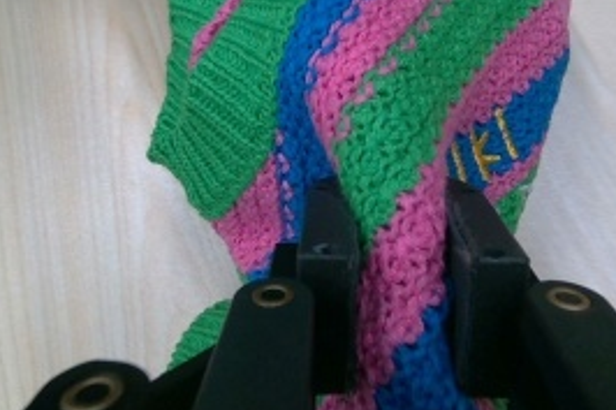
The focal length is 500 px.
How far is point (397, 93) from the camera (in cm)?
9.2
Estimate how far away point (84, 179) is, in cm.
18.3
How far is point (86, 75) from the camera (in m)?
0.196
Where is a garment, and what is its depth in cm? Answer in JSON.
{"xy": [367, 66], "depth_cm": 9.4}
